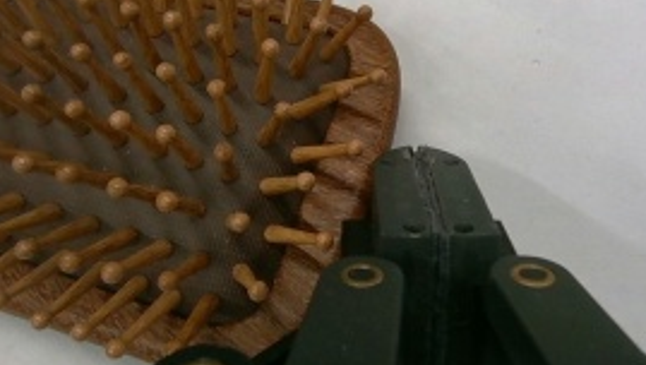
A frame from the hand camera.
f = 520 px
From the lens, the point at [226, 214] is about 9.3 centimeters away.
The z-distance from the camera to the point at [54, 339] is 11.3 centimeters.
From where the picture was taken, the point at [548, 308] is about 6.0 centimeters away.
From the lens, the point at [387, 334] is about 5.7 centimeters away.
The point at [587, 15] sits 12.5 centimeters from the camera.
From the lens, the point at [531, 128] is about 11.6 centimeters away.
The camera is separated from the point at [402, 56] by 12.8 centimeters.
